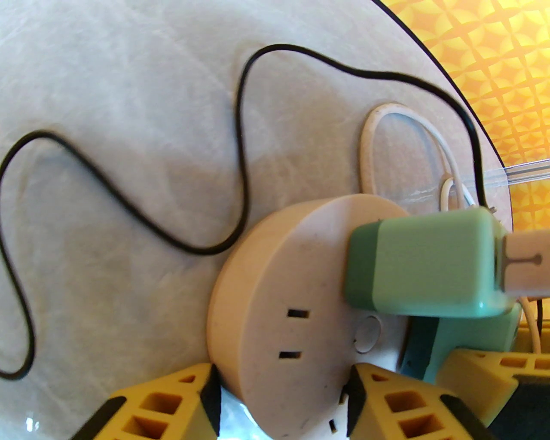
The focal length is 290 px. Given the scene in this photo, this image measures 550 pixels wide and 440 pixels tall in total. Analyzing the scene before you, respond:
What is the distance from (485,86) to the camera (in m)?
0.31

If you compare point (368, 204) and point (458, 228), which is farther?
point (368, 204)

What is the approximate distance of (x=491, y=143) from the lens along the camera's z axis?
1.423 ft

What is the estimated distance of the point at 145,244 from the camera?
85 millimetres

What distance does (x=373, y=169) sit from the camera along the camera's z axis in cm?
15.3

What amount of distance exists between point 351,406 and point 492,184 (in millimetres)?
442

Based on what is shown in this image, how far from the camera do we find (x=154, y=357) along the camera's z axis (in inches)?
3.23

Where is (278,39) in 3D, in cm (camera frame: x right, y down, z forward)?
(0.2, -10.0, 12.6)

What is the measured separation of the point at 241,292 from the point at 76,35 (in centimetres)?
11.8

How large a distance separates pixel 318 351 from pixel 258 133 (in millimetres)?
85

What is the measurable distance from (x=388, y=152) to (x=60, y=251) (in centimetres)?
17.7

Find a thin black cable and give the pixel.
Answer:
[240, 141]

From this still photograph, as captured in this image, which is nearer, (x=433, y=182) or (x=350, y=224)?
(x=350, y=224)

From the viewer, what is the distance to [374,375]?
7.7 cm

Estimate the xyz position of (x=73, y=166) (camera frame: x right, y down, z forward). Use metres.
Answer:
(-0.064, -0.020, 0.073)

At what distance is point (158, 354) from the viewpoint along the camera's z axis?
83 mm

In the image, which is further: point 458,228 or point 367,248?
point 367,248

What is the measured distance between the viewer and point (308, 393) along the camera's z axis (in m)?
0.08
